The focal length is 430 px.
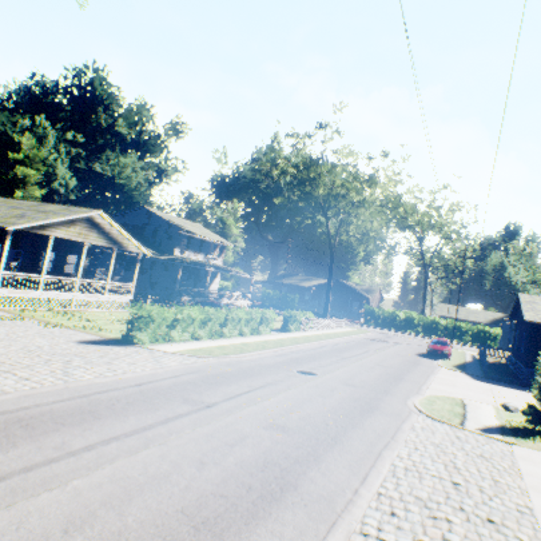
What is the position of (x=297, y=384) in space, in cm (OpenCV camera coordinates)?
(122, 473, 1798)

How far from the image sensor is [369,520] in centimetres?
776

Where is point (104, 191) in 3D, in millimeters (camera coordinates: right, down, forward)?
(-23825, -11631, 65704)

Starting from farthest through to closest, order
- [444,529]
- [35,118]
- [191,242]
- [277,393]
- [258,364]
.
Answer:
[35,118], [191,242], [258,364], [277,393], [444,529]

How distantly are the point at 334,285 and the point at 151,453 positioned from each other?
69.0 m

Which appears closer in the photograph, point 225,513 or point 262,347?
point 225,513

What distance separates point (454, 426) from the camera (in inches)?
579

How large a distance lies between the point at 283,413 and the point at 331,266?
37.7 m

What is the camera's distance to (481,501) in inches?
357

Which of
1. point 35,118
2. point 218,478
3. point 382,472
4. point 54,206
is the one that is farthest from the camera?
point 35,118

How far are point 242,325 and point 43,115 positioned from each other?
4274cm

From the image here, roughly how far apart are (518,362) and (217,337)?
79.0 ft

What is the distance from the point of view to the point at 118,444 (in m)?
9.73

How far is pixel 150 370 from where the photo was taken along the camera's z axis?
16.5 m

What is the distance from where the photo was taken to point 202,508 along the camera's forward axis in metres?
7.57

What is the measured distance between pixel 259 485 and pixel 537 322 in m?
27.3

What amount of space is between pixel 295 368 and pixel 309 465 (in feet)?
38.4

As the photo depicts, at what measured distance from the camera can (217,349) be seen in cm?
2284

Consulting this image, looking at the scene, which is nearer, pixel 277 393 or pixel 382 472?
pixel 382 472

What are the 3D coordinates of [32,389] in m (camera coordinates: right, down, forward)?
(-6.33, 3.20, 12.55)

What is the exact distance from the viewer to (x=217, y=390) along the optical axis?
15134 mm

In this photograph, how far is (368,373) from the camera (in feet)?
75.8

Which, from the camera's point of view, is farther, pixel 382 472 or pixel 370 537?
pixel 382 472
